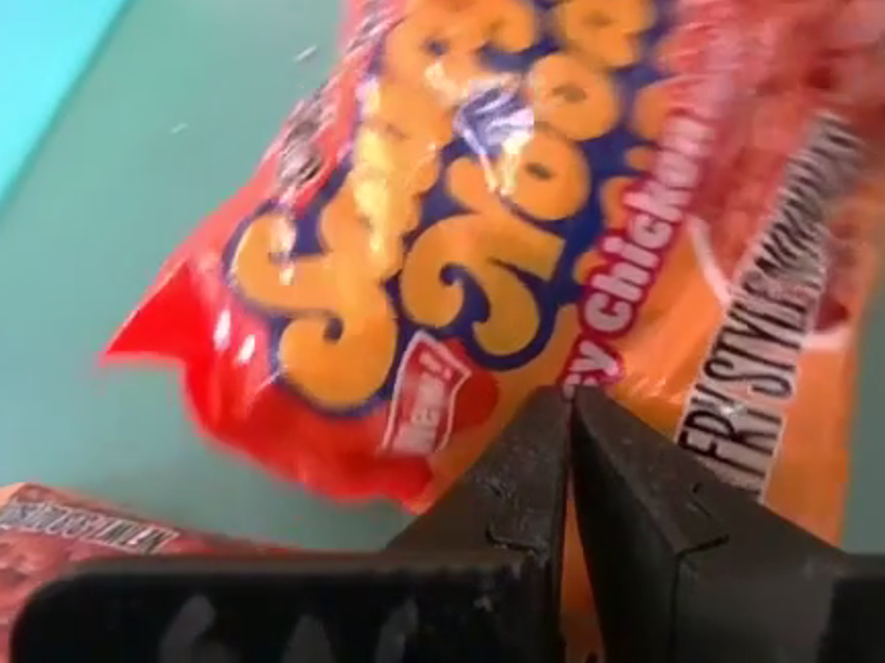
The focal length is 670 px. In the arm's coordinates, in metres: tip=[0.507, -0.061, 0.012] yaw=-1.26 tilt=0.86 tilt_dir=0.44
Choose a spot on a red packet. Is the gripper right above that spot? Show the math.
Red packet: pixel (522, 191)
Going straight down, the gripper lands at: (568, 416)
Gap right in the picture: about -0.004 m
Gap up in the picture: about 0.027 m
Picture right, in the arm's axes = (cos(yaw), sin(yaw)) = (cos(-1.26), sin(-1.26)) = (0.306, -0.952)
Picture up, in the arm's axes = (-sin(yaw), cos(yaw)) = (0.952, 0.306)
Move = gap right * picture right + gap up * picture up = -0.004 * (0.306, -0.952) + 0.027 * (0.952, 0.306) = (0.024, 0.012) m
Goal = tip + move = (0.507, -0.061) + (0.024, 0.012) = (0.531, -0.049) m
Distance to move = sqrt(0.024^2 + 0.012^2) = 0.027 m
Lined up (within 0.02 m)? 0.027 >= 0.02, so no
